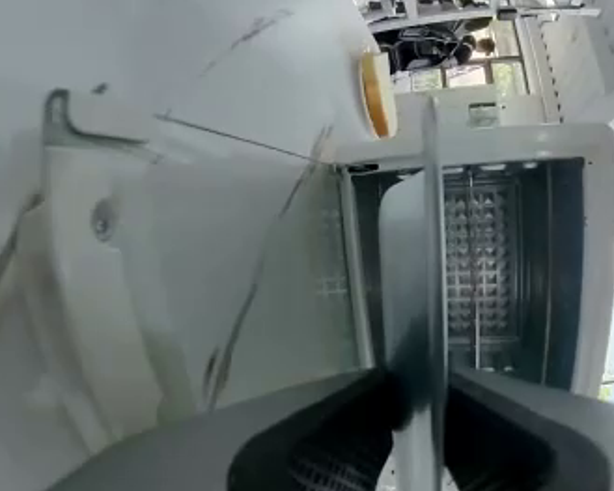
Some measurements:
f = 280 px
Input: what is distance of the grid at 476,249 to the camera
A rough figure will do. (Use "absent" if it's out of view.)
Output: Around 42 centimeters.
Input: Between pixel 185,14 and pixel 344,23, how far is it? A rough figure will do.
Output: Around 29 centimeters.
